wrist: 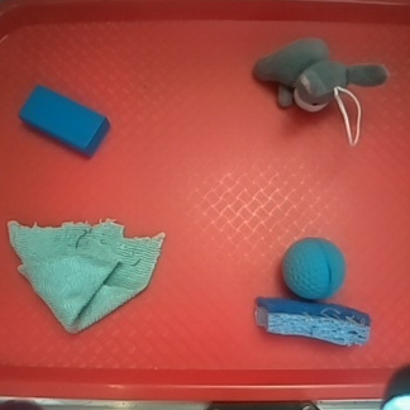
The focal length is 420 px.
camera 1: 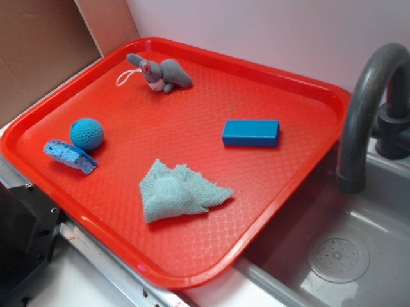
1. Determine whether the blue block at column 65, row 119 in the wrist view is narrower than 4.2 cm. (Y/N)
Y
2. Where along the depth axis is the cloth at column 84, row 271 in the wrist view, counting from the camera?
Looks like 27.3 cm.
